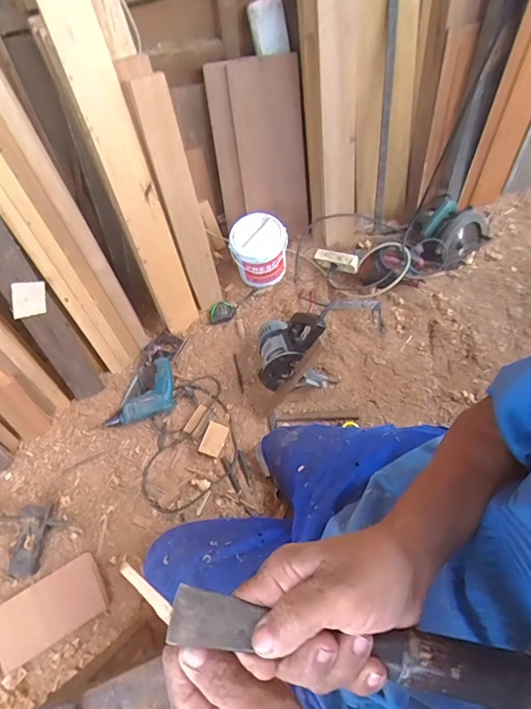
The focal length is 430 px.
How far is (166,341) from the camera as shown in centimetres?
141.2

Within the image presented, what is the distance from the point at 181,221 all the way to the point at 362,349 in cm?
69.9

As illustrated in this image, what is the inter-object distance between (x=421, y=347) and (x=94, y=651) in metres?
1.27

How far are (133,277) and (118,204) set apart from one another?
412 mm

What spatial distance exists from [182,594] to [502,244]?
5.918ft

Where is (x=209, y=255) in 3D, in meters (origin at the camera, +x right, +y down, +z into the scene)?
(-0.175, -0.306, 1.345)

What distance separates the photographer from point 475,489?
0.34m

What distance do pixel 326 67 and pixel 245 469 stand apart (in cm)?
110.8

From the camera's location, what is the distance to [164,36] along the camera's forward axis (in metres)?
1.26

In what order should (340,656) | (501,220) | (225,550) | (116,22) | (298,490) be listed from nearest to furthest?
(340,656) → (225,550) → (298,490) → (116,22) → (501,220)

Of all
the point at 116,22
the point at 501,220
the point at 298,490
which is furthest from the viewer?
the point at 501,220

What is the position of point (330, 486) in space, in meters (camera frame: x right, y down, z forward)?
(0.088, 0.178, 0.583)

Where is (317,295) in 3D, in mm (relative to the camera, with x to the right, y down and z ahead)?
(184, -207, 1527)

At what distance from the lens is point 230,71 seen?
1243mm

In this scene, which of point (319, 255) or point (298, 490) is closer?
point (298, 490)

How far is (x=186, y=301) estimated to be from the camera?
140.2 cm

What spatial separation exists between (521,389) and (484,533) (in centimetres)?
11.4

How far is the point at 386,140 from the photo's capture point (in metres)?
1.36

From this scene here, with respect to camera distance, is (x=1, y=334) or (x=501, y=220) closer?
(x=1, y=334)

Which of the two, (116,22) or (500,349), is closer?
(116,22)

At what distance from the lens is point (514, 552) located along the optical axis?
0.30 metres

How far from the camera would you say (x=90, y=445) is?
1.31 metres

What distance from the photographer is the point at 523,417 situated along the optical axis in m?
0.33
